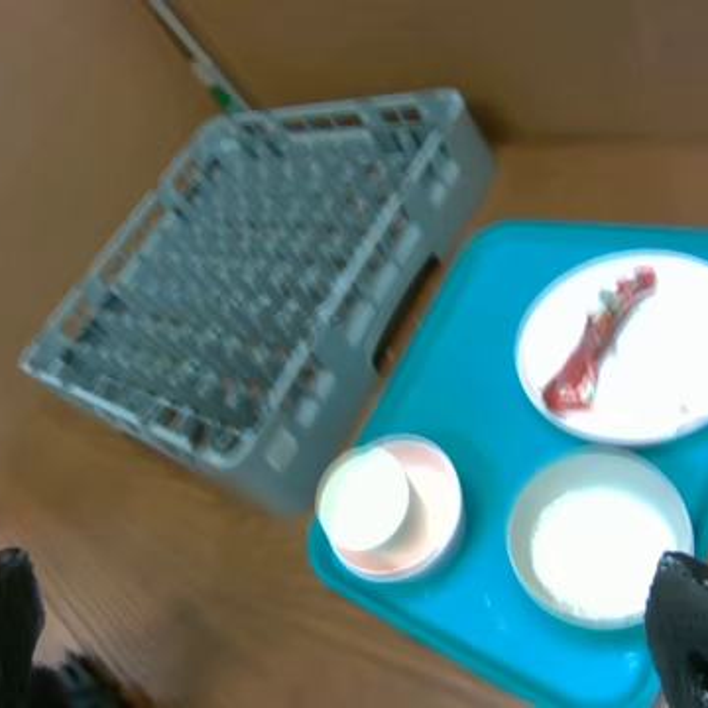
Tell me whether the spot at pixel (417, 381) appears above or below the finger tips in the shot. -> Above
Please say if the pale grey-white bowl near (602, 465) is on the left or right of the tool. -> Right
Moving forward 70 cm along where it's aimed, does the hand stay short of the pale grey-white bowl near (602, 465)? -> Nope
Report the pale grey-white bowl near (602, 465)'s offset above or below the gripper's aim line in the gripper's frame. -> 19.6 cm down
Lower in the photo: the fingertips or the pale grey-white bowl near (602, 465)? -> The fingertips
